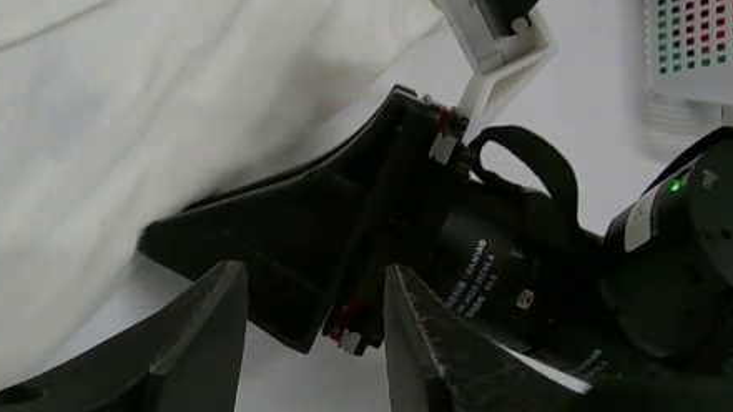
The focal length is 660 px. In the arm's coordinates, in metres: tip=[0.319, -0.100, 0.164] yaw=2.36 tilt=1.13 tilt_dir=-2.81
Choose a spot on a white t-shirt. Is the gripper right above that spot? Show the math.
White t-shirt: pixel (68, 50)
Going straight down, the gripper lands at: (68, 262)
Error right in the picture ≈ -0.003 m
Error up in the picture ≈ 0.084 m
Picture right, in the arm's axes = (cos(yaw), sin(yaw)) = (cos(2.36), sin(2.36)) = (-0.710, 0.704)
Picture up, in the arm's axes = (-sin(yaw), cos(yaw)) = (-0.704, -0.710)
Move = error right × picture right + error up × picture up = -0.003 × (-0.710, 0.704) + 0.084 × (-0.704, -0.710) = (-0.057, -0.062) m
Target = tip + move = (0.319, -0.100) + (-0.057, -0.062) = (0.262, -0.162) m
Length of the move = √((-0.057)² + (-0.062)²) = 0.084 m
Lined up (within 0.02 m)? 0.084 ≥ 0.02, so no
